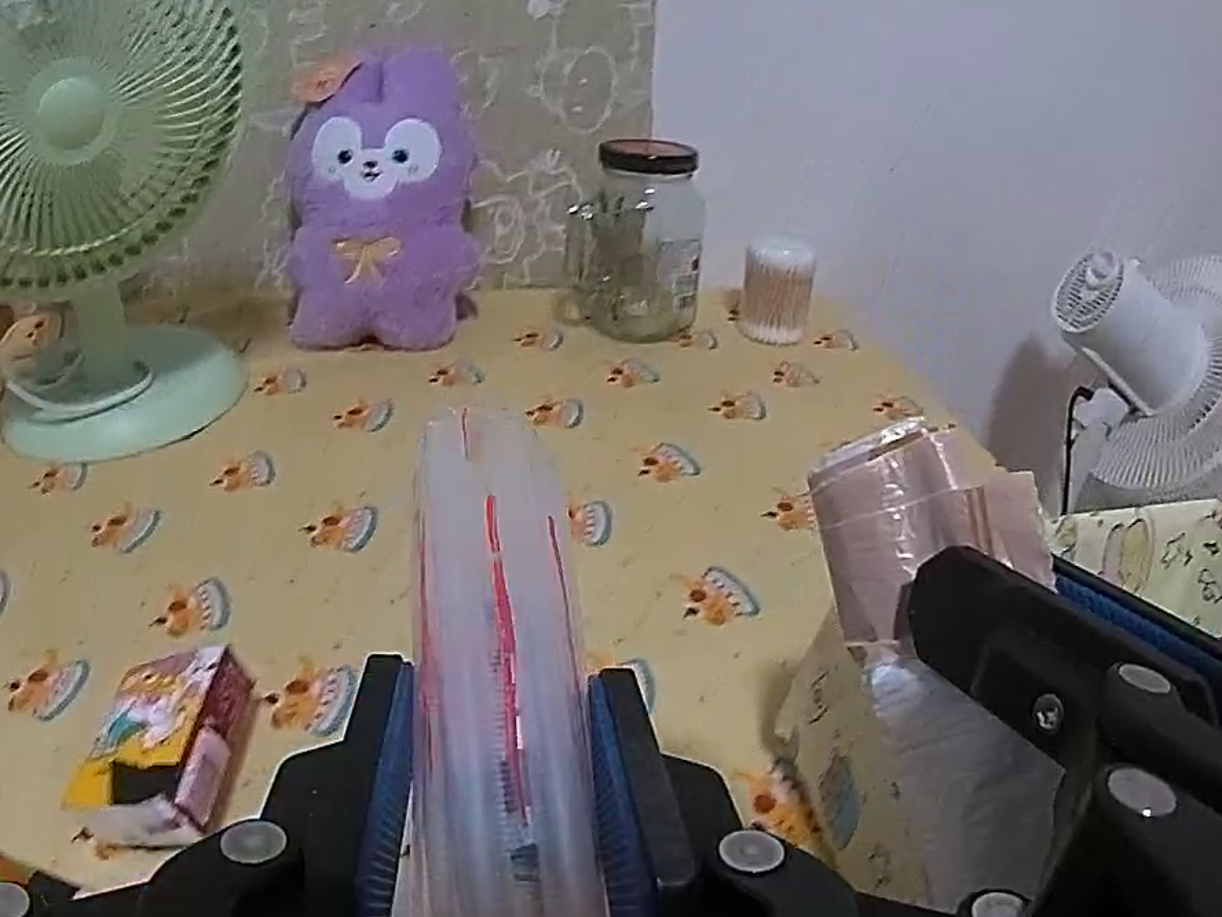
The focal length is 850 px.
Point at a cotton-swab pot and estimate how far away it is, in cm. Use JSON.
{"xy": [780, 291], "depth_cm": 60.5}
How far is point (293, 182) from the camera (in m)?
0.592
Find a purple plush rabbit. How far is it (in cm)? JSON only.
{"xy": [377, 222], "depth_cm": 56.4}
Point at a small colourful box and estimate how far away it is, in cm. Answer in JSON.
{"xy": [175, 724], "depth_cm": 26.2}
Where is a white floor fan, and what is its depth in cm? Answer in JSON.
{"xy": [1173, 373], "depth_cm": 60.1}
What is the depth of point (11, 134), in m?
0.333
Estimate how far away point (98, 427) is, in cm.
47.9
